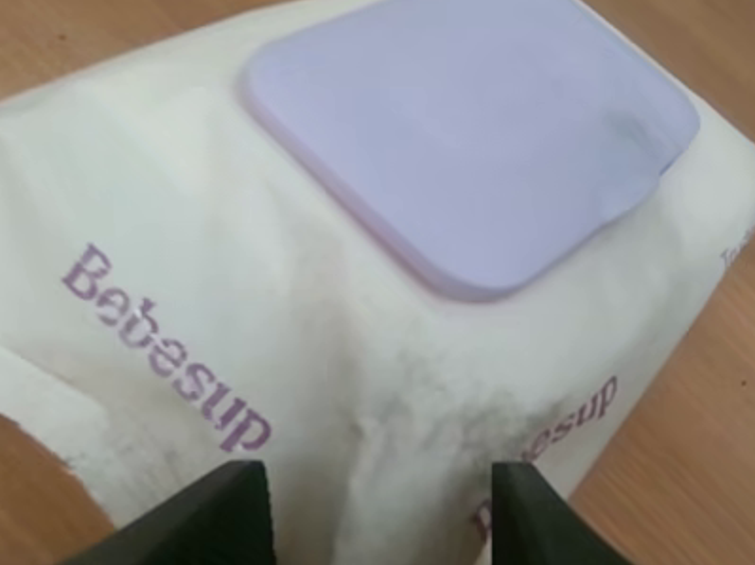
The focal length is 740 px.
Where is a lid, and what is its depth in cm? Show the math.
Location: (474, 121)
Opposite edges: (367, 4), (595, 231)
Apparent size = √((595 − 367)² + (231 − 4)²) = 322 px
True size ≈ 7.0 cm
Distance = focal length × true size / apparent size = 740 × 7.0 / 322 = 16.1 cm
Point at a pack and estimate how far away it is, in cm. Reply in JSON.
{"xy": [220, 280], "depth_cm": 11.0}
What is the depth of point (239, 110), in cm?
12.1
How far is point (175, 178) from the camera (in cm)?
11.0
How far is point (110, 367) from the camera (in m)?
0.11
